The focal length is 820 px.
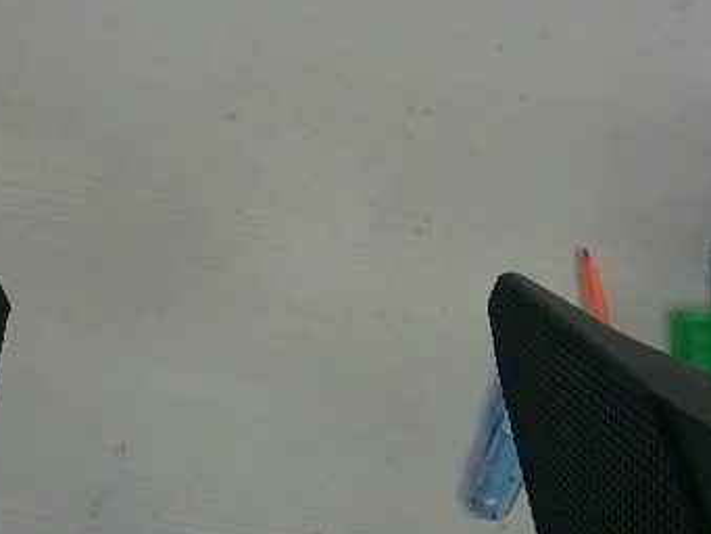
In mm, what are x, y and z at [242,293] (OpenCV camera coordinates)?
(-51, 11, 363)

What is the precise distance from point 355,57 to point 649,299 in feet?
0.616

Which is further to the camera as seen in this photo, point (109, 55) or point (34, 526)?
point (109, 55)

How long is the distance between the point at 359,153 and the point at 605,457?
294 millimetres

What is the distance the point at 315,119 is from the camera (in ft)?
1.248

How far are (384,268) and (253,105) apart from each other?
0.319ft

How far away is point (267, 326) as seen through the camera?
36.5 centimetres

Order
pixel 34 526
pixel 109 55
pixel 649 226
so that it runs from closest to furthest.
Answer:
pixel 34 526 < pixel 109 55 < pixel 649 226

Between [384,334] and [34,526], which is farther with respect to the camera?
[384,334]

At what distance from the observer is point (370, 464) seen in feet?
1.217

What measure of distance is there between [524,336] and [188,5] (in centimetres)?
29.4

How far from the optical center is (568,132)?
416 mm

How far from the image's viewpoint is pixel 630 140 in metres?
0.425

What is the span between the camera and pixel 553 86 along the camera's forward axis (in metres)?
0.416

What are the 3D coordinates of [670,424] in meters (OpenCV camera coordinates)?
(0.032, 0.016, 0.087)

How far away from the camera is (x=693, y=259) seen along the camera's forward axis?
0.427 metres

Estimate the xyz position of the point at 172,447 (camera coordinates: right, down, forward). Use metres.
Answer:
(-0.079, 0.076, 0.348)

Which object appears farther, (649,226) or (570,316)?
(649,226)

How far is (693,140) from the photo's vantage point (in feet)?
1.428

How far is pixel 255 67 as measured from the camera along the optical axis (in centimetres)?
37.5

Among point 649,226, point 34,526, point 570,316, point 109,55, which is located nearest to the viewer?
point 570,316

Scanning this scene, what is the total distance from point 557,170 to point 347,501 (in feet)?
0.620

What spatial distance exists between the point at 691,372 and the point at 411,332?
0.932ft
